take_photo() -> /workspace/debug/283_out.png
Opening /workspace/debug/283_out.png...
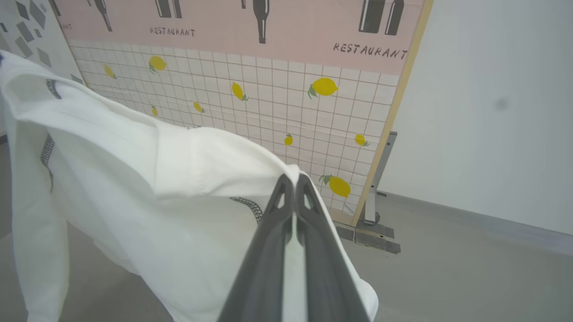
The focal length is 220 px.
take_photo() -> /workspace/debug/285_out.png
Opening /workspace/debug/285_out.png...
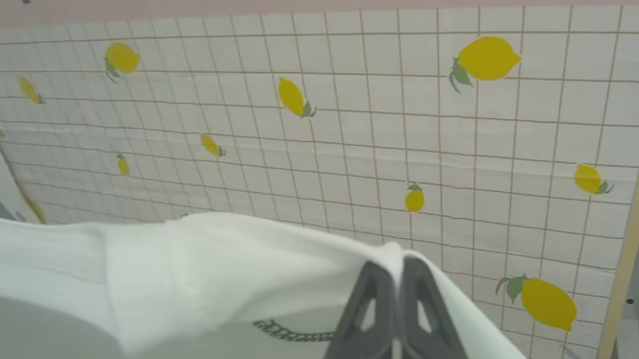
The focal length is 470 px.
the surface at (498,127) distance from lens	22.0 inches
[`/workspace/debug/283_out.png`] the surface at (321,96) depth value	24.1 inches
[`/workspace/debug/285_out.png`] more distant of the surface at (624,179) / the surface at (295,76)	The surface at (295,76)
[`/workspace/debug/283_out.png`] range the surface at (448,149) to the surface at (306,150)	18.8 inches
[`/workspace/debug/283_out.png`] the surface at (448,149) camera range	28.9 inches
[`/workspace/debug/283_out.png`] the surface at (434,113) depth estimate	27.0 inches
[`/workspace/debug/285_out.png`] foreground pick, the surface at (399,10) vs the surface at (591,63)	The surface at (591,63)
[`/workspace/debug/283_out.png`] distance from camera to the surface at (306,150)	28.9 inches
